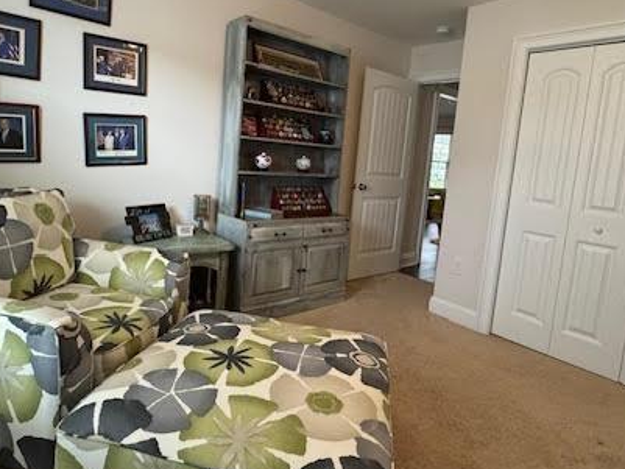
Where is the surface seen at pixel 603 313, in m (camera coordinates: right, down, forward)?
(1.74, 0.45, 2.49)

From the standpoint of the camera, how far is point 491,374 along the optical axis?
2.42 meters

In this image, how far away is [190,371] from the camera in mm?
1265

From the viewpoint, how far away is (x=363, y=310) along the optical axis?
3.14 m

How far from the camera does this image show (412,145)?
3.89 metres

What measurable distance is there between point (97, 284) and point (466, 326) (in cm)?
250

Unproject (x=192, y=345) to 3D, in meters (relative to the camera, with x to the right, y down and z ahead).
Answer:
(-0.43, 0.38, 1.42)

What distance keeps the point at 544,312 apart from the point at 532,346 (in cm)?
26

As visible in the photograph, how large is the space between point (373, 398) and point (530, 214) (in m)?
2.03

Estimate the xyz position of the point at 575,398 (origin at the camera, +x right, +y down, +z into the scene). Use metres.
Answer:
(1.41, 0.86, 2.28)

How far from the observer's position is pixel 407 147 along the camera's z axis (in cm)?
384

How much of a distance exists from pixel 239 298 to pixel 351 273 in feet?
4.75

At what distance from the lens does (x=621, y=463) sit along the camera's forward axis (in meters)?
1.82

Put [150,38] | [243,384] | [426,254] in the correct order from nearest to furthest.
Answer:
[243,384], [150,38], [426,254]

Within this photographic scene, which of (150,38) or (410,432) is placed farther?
(150,38)

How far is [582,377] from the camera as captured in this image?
98.7 inches

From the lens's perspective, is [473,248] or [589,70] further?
[473,248]

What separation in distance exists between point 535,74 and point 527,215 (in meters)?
0.95

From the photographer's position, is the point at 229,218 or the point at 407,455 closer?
the point at 407,455

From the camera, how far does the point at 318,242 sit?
9.71ft

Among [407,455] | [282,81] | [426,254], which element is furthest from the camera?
[426,254]

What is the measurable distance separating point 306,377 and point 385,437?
0.29m

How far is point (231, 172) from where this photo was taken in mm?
2708
